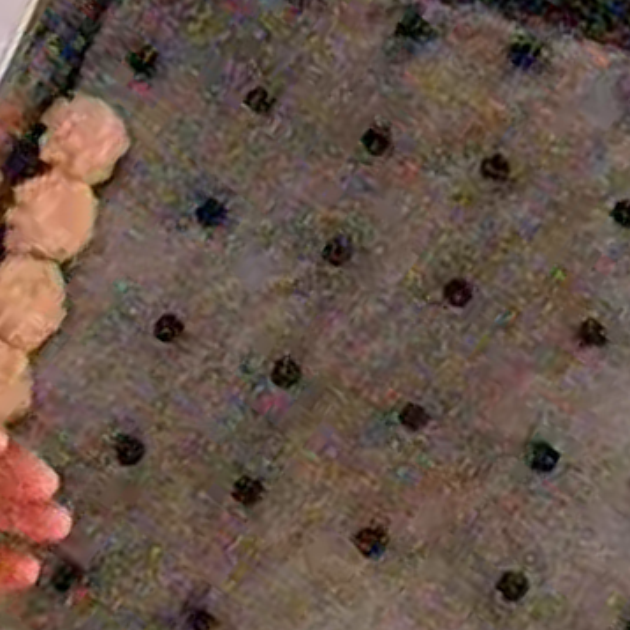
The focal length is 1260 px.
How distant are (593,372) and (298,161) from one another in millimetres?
185

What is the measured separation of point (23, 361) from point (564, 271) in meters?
0.271

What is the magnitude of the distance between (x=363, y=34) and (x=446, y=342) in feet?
0.533

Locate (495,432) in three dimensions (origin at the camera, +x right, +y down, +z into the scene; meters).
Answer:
(0.089, 0.058, 0.619)

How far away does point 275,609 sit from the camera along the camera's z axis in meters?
0.604

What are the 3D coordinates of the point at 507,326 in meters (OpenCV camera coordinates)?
(0.097, 0.006, 0.632)

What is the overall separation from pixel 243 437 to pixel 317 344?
60mm

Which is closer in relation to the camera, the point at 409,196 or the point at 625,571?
the point at 625,571

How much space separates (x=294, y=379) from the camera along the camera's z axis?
63.1cm

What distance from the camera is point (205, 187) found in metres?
0.646

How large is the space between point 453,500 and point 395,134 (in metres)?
0.192

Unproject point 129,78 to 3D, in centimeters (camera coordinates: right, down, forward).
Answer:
(-9.2, -11.7, 63.2)

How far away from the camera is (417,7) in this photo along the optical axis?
0.643 metres

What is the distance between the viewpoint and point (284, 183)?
649 mm

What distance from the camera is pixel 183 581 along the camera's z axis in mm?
602

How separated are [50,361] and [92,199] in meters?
0.084

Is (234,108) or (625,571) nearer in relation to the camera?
(625,571)

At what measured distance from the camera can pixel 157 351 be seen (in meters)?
0.633

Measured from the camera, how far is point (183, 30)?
633 mm

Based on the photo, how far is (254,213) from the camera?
2.123 feet
